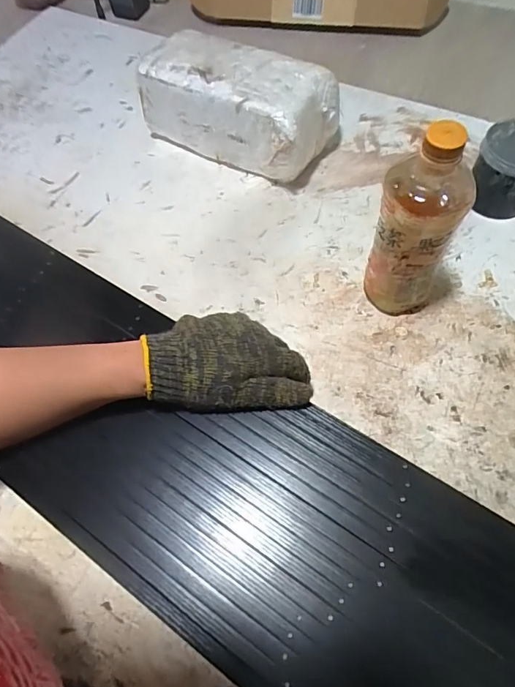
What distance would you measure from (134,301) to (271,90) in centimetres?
30.8

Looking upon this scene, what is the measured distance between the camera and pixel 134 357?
0.349 m

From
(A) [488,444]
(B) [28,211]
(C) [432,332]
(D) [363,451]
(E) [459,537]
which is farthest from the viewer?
(B) [28,211]

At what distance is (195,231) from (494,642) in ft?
1.662

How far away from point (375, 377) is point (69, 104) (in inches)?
26.94

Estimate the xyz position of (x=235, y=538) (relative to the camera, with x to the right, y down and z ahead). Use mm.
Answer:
(-16, 151, 324)

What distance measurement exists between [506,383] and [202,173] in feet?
1.587

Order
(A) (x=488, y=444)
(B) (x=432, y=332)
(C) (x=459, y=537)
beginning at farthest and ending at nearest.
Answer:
(B) (x=432, y=332), (A) (x=488, y=444), (C) (x=459, y=537)

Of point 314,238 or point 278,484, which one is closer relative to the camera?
point 278,484

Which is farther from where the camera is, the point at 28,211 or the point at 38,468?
the point at 28,211

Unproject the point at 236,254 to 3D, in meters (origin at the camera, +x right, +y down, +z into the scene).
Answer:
(-0.026, -0.111, 0.538)

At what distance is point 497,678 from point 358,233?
44.7cm

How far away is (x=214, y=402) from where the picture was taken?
0.354 metres

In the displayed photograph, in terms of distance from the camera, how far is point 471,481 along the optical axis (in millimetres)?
386

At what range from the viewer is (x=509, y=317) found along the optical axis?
0.465 meters

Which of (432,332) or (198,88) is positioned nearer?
(432,332)

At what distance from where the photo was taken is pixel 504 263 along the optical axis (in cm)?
50.1

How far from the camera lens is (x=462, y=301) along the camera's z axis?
480mm

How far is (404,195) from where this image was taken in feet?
1.168

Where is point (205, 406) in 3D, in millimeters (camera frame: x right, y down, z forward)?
(-44, 53, 360)

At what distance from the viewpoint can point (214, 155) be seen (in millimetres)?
621

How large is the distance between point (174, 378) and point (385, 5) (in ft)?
2.793

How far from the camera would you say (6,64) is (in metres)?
0.828
